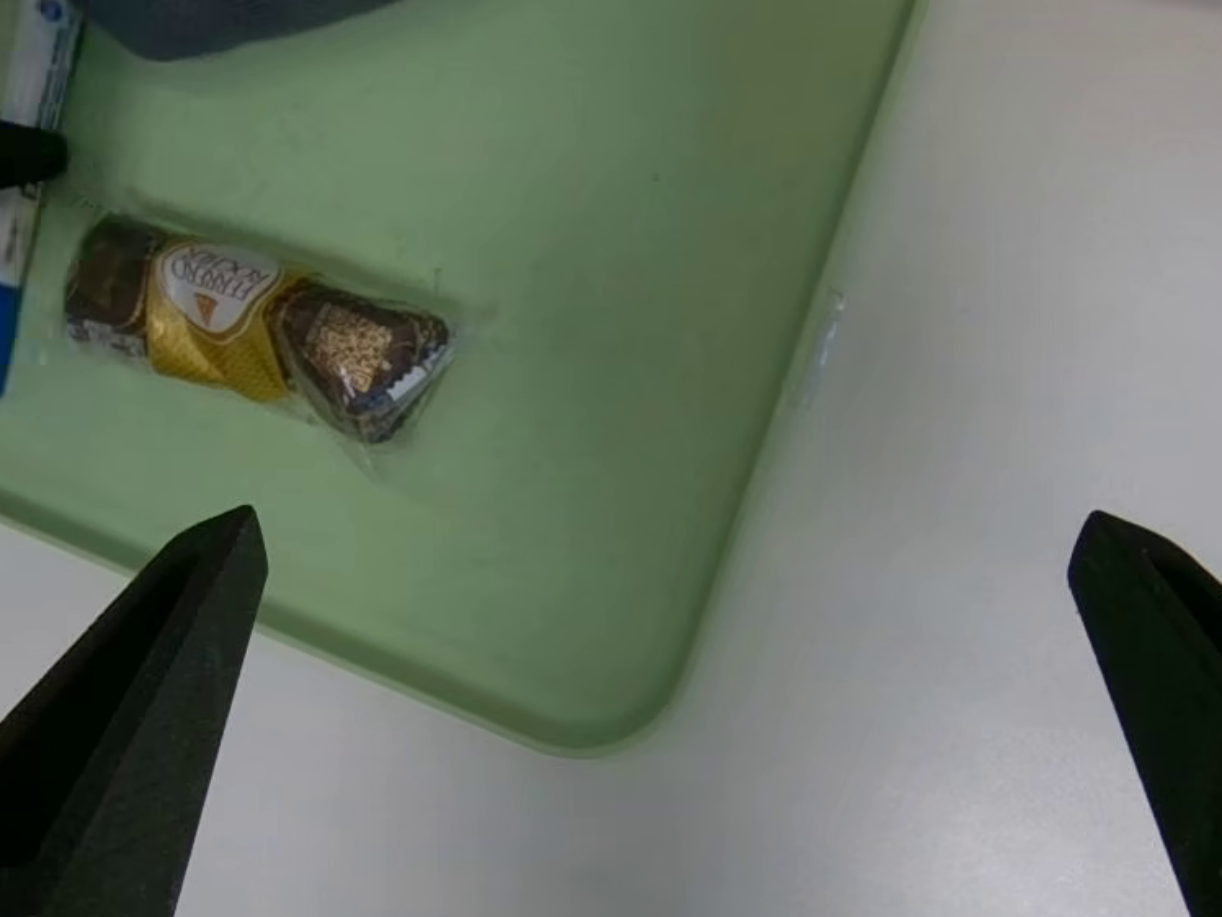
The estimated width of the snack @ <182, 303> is 39 millimeters.
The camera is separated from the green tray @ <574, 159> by 295 millimeters.
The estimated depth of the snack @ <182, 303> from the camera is 291 millimeters.
